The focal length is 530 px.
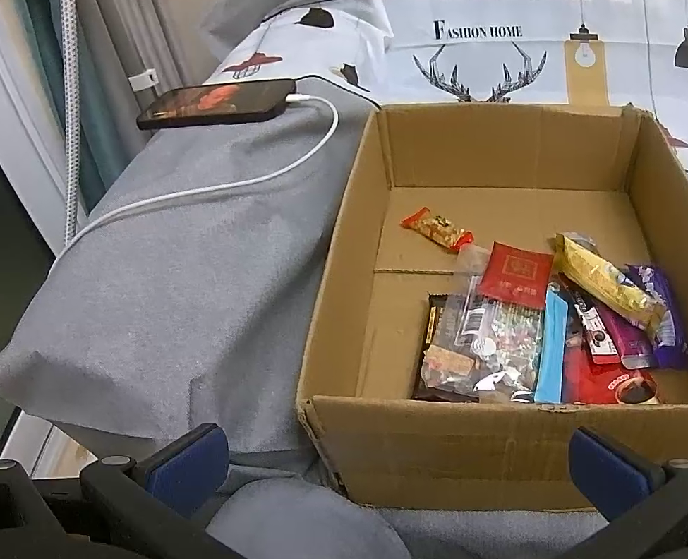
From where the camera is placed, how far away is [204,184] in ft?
1.30

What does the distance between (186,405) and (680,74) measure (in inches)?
29.25

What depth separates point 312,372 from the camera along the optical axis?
305mm

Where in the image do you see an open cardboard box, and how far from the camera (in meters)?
[487, 453], 0.278 meters

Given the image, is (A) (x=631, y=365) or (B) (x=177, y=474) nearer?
(B) (x=177, y=474)

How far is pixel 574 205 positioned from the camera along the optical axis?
0.50 m

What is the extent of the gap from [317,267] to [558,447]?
250mm

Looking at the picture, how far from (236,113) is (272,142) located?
5.9 centimetres

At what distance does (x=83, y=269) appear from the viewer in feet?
1.14

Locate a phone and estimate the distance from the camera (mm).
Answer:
(219,104), 487 mm

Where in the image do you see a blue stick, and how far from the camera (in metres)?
[552, 351], 0.365 metres

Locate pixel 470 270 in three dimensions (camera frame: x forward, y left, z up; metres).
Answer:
(0.431, -0.105, 0.008)

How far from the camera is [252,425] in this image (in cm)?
33.8

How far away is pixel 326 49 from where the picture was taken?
1.930 ft

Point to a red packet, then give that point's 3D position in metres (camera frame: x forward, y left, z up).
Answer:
(516, 273), at (0.416, -0.141, 0.006)

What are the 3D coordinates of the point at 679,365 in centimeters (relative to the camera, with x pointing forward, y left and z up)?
(34.1, -25.7, -6.5)

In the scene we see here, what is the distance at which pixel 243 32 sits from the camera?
77.9cm

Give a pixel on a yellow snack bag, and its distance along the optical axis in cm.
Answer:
[607,277], 38.4 cm

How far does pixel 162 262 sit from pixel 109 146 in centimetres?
62.8

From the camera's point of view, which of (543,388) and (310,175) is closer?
(543,388)

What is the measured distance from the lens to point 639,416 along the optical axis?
0.24 meters

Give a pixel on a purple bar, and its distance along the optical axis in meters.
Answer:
(674, 342), 0.341 meters
